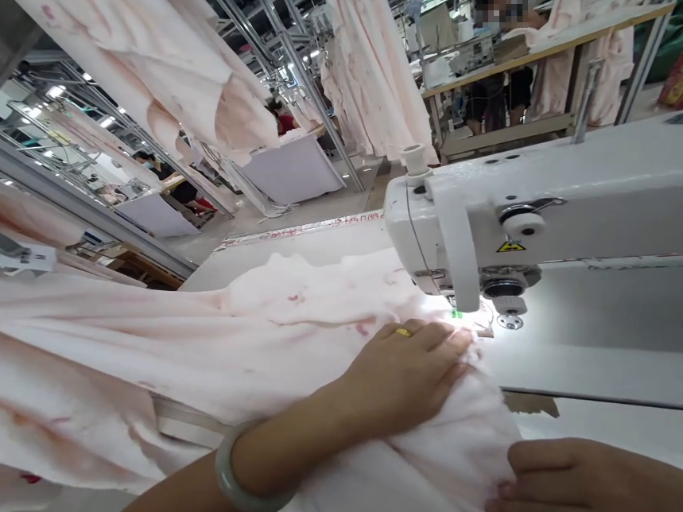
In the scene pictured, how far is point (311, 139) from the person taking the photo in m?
2.037

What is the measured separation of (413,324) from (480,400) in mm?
89

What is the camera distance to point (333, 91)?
6.902 feet

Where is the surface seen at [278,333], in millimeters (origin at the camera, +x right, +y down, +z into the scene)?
(-84, 134, 331)

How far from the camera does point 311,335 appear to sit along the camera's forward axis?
33.3 centimetres

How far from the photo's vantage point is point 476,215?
14.0 cm

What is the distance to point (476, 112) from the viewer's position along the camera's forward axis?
6.806 feet

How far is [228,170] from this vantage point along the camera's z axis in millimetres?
2387

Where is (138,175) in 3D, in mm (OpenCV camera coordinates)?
(-2300, -1211, 2627)

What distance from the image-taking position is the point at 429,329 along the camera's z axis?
0.248m

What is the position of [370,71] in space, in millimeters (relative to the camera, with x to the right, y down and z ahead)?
(113, -964, 934)

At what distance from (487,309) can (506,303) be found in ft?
0.481

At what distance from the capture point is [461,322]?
28.5 cm

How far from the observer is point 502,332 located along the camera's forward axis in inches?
10.71
